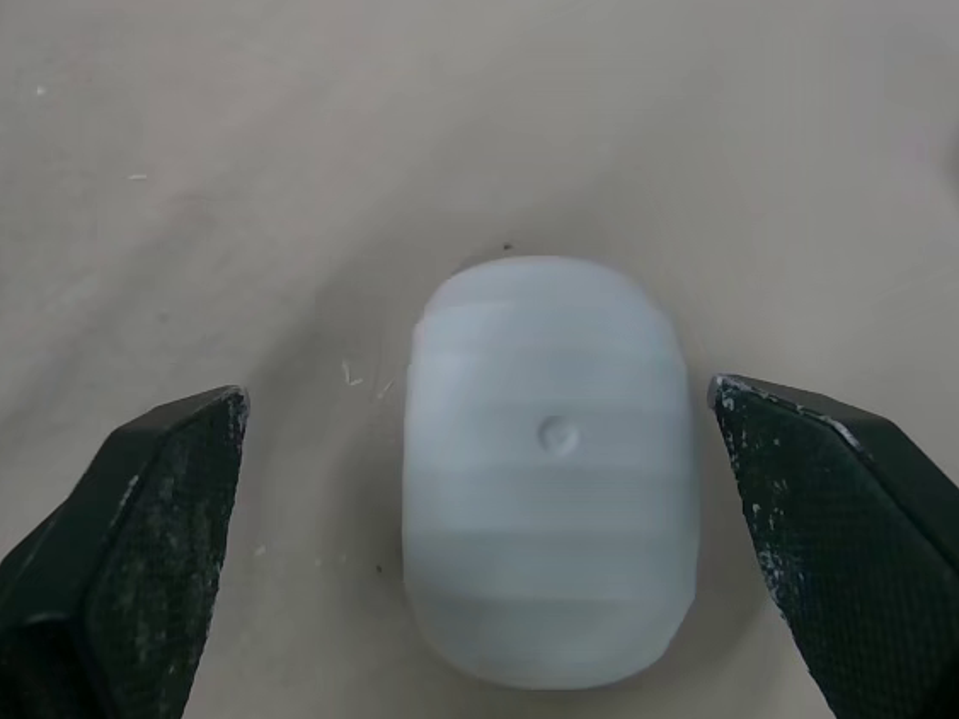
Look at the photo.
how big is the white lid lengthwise Probably 59 millimeters.
